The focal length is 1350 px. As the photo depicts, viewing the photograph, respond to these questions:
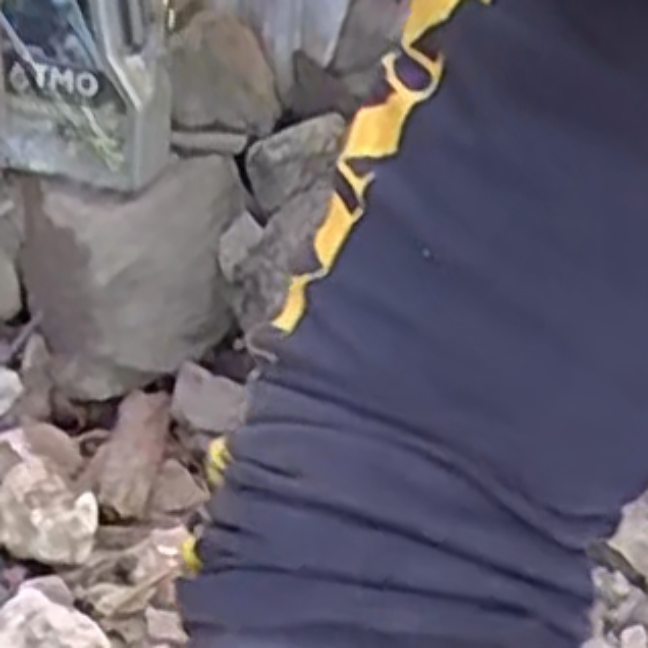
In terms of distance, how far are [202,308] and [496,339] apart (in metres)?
1.511

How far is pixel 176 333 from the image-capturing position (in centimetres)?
171.9

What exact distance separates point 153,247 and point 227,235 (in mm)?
136

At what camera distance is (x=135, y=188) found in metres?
1.611

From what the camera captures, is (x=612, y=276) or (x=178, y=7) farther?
(x=178, y=7)

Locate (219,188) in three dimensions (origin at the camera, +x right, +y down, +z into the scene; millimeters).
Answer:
(-131, -168, 1708)

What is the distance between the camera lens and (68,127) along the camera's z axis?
156.7cm

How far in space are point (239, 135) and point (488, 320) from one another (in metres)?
1.506

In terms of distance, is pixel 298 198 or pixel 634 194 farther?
pixel 298 198

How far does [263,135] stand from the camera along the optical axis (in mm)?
1766

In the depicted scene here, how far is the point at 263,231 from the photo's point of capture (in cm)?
168.4

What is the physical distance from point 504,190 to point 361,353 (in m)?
0.044

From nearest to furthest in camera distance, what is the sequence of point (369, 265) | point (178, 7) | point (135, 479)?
point (369, 265), point (135, 479), point (178, 7)

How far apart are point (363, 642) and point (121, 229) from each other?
1.351 metres

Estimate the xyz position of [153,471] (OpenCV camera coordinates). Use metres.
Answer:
(-0.201, 0.174, 1.581)

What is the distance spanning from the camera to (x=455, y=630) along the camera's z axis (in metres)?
0.256

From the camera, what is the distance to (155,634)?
1352 mm

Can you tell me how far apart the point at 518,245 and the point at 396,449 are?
0.151 ft

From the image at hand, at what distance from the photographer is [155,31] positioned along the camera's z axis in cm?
154.6

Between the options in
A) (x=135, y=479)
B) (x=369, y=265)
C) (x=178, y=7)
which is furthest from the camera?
(x=178, y=7)

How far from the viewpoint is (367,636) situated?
250mm

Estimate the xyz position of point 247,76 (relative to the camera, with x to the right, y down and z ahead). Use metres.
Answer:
(-0.098, -0.312, 1.749)

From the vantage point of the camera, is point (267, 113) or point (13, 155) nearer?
point (13, 155)
